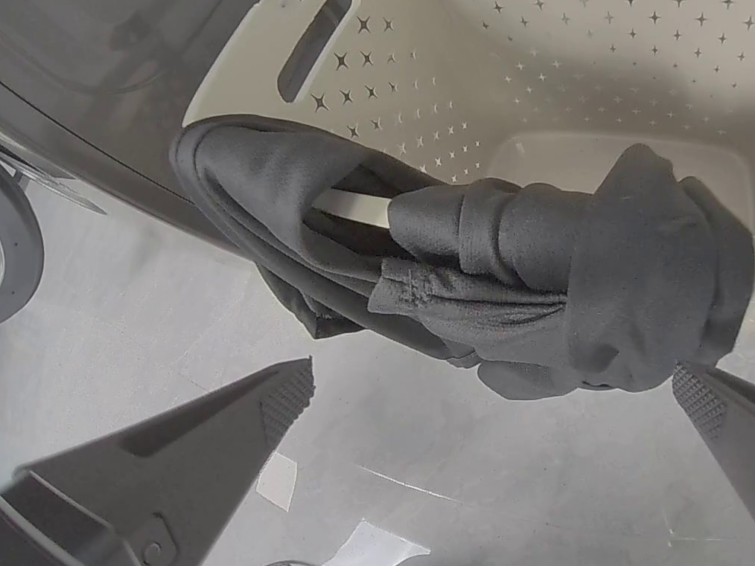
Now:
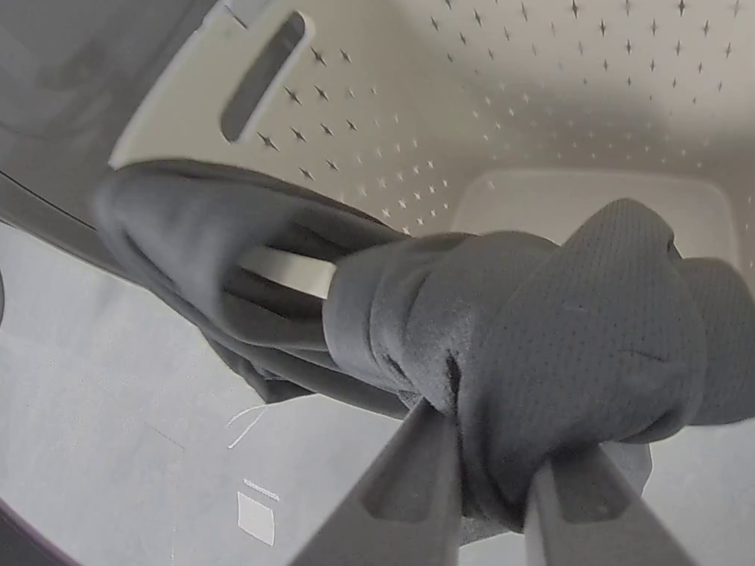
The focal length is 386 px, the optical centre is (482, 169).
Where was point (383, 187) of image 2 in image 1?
[421, 145]
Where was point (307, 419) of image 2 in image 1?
[341, 363]
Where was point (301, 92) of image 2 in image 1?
[349, 57]
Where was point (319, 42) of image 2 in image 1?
[364, 11]
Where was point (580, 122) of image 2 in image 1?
[607, 89]
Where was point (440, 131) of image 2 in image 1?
[474, 95]
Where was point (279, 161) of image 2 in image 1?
[331, 119]
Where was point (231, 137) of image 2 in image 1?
[288, 97]
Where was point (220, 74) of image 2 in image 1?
[278, 38]
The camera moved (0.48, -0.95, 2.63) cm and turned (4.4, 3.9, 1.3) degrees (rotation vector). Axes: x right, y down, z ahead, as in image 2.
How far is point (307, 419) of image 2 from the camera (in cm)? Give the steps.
Match in image 1: (341, 363)
Lens distortion: too large to triangulate
Depth by eye ~ 40.3 cm
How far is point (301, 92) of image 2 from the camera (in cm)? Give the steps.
Match in image 1: (349, 57)
Lens distortion: too large to triangulate
Depth by eye ~ 26.1 cm
